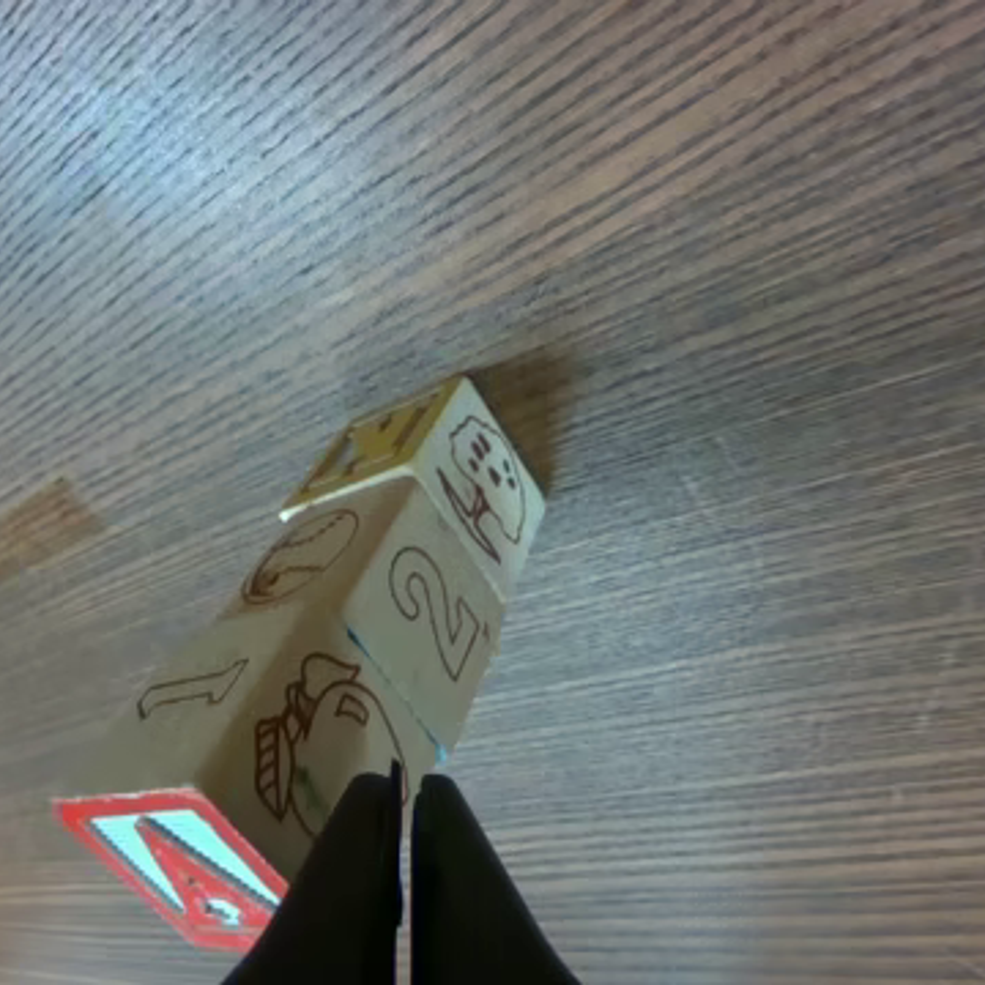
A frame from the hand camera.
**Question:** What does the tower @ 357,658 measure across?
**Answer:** ~3.7 cm.

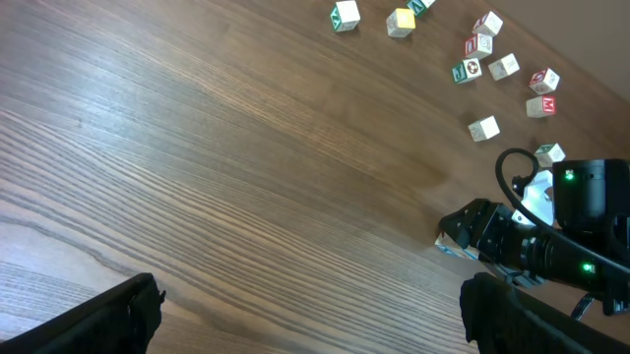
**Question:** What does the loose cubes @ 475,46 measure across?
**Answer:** ~4.2 cm.

